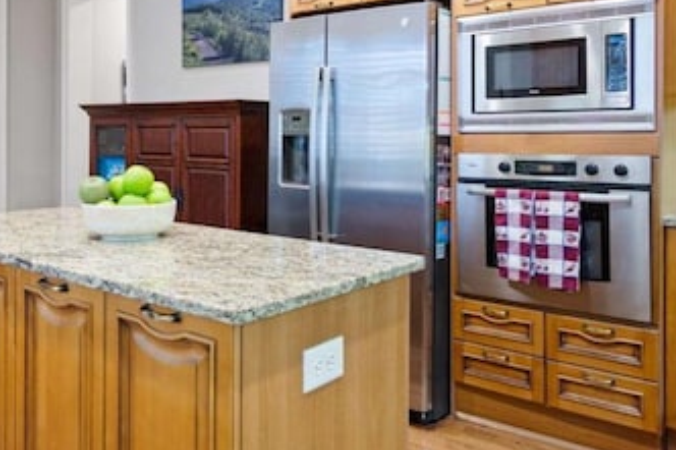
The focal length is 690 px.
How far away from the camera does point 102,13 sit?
244 inches

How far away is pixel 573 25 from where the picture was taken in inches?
101

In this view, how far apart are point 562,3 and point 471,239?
1.00 meters

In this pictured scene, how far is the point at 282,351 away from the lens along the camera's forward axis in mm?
1356

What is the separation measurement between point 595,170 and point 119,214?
1.71 m

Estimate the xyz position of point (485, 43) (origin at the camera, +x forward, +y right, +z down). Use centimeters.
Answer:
(278, 60, -74)

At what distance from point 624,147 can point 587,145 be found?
0.43 ft

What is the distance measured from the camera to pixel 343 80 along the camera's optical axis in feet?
9.98

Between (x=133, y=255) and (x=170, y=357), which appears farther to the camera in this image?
(x=133, y=255)

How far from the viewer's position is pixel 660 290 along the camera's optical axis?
2539mm

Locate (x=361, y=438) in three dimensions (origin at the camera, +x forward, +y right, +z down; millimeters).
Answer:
(1604, 50, 465)

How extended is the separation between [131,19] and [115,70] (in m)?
1.05

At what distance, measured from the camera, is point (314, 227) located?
125 inches

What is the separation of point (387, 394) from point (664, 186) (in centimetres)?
144

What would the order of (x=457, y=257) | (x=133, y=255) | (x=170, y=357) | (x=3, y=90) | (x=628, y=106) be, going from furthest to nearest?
(x=3, y=90) → (x=457, y=257) → (x=628, y=106) → (x=133, y=255) → (x=170, y=357)

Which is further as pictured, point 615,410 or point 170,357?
point 615,410

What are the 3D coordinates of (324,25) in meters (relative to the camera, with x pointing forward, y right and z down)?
(3.09, -0.06, -0.91)

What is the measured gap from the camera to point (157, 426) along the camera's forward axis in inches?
56.0

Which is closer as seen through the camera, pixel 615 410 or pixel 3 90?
pixel 615 410

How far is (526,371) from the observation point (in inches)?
112

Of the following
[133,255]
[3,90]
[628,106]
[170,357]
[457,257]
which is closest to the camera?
[170,357]

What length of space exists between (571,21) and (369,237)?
1.20 m

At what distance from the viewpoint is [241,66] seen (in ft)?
14.9
